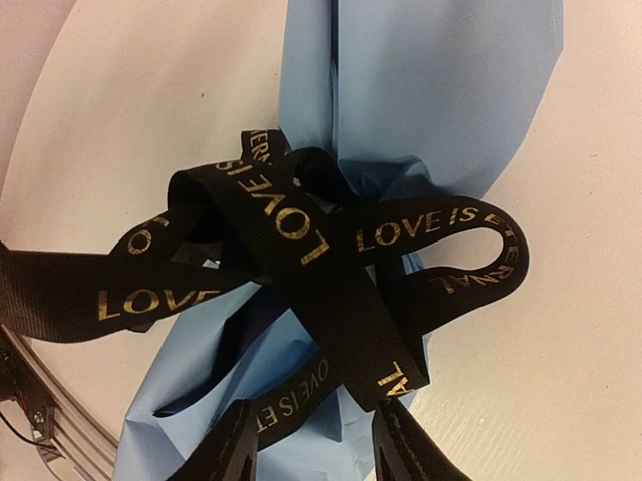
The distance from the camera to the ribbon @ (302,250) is 3.9 inches.
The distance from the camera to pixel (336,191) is 5.2 inches.
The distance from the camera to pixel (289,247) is 3.9 inches.
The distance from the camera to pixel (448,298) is 4.5 inches.
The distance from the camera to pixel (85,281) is 3.2 inches.
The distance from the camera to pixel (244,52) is 9.3 inches.
